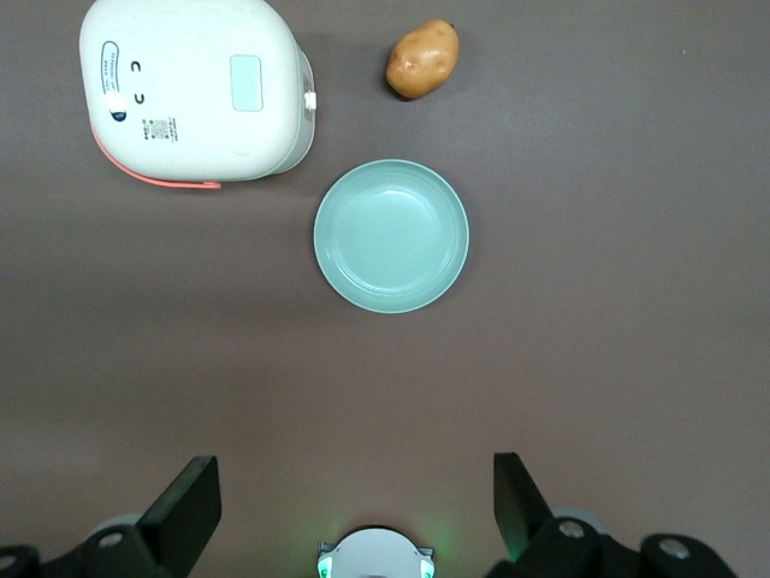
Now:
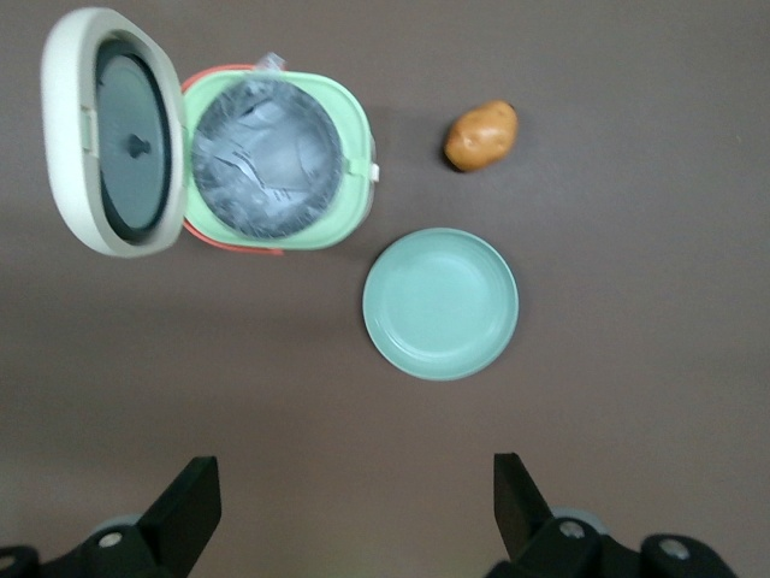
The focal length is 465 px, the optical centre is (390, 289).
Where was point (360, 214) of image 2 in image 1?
[300, 145]
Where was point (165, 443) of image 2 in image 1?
[128, 395]
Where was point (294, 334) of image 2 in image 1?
[248, 277]
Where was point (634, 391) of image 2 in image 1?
[585, 313]
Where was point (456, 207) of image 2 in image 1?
[403, 137]
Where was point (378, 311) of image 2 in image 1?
[330, 248]
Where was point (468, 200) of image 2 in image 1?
[414, 129]
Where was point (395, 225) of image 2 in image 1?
[341, 159]
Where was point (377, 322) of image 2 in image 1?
[330, 259]
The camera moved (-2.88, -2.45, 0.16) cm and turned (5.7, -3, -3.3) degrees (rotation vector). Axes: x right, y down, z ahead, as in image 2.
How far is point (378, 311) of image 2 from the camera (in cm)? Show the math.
In image 1: (330, 248)
Lens distortion: small
Corrected for the turn = (330, 248) rotated by (-5.7, 3, 3.3) degrees = (356, 292)
Shift in x = 356 - 378 = -22 px
Pixels from centre = 356 - 390 = -34 px
Depth = (focal length * move right - pixels from centre * move ahead) / shift = (465 * (-2.88) - (-34) * 0.16) / (-22) = (-1339.2 - (-5.44)) / (-22) = -1333.76 / (-22) = 60.6 cm
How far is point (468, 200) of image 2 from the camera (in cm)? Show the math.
In image 1: (414, 129)
Lens distortion: small
Corrected for the turn = (414, 129) rotated by (-5.7, 3, 3.3) degrees = (445, 181)
Shift in x = 445 - 468 = -23 px
Pixels from centre = 445 - 390 = 55 px
Depth = (focal length * move right - pixels from centre * move ahead) / shift = (465 * (-2.88) - 55 * 0.16) / (-23) = (-1339.2 - 8.8) / (-23) = -1348 / (-23) = 58.6 cm
